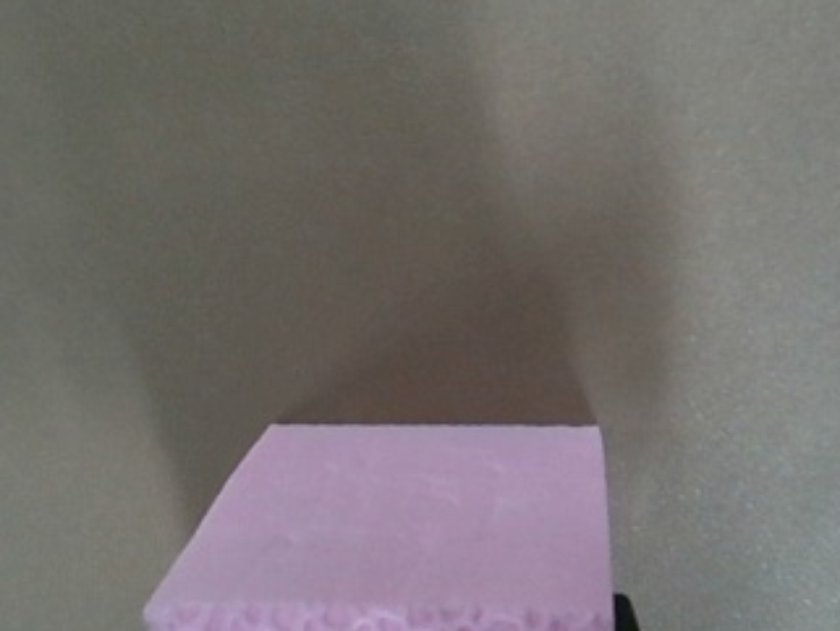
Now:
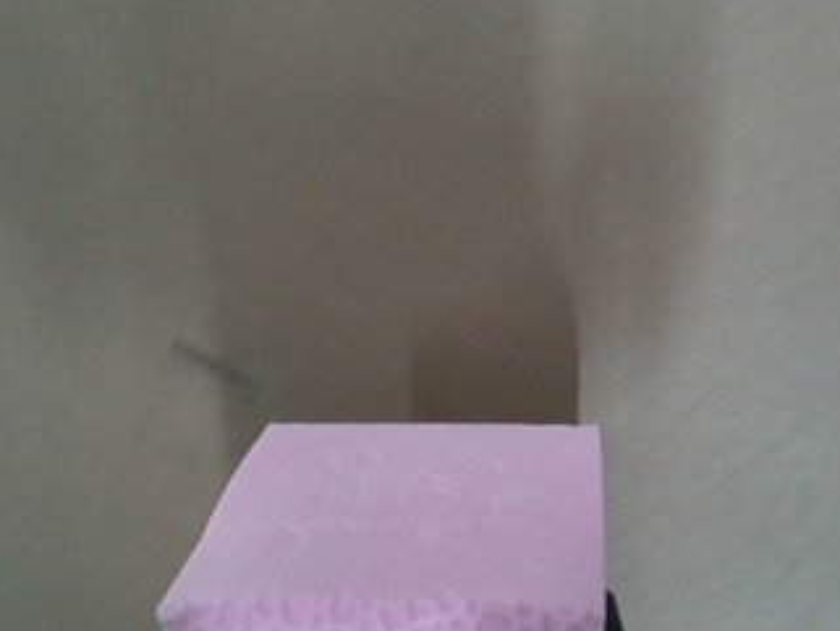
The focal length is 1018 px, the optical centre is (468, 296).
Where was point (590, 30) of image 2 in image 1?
[335, 342]
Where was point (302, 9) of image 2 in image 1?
[59, 378]
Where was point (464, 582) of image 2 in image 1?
moved
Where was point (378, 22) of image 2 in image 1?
[133, 376]
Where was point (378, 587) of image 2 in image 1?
moved
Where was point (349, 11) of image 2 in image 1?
[104, 372]
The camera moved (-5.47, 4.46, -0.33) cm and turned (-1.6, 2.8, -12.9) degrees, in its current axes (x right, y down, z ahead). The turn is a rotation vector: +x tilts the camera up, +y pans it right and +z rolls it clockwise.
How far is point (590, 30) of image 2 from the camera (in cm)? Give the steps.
In image 1: (335, 342)
Lens distortion: small
With the camera's turn undone = (335, 342) rotated by (1.6, -2.8, 12.9) degrees = (281, 277)
Shift in x = 281 − 590 = -309 px
Pixels from centre = 281 − 468 = -187 px
Depth = (focal length × move right − pixels from centre × move ahead) ÷ shift = (1018 × (-5.47) − (-187) × (-0.33)) ÷ (-309) = (-5568.46 − 61.71) ÷ (-309) = -5630.17 ÷ (-309) = 18.2 cm
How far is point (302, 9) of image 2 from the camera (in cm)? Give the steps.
In image 1: (59, 378)
Lens distortion: small
With the camera's turn undone = (59, 378) rotated by (1.6, -2.8, 12.9) degrees = (-4, 250)
Shift in x = -4 − 302 = -306 px
Pixels from centre = -4 − 468 = -472 px
Depth = (focal length × move right − pixels from centre × move ahead) ÷ shift = (1018 × (-5.47) − (-472) × (-0.33)) ÷ (-306) = (-5568.46 − 155.76) ÷ (-306) = -5724.22 ÷ (-306) = 18.7 cm
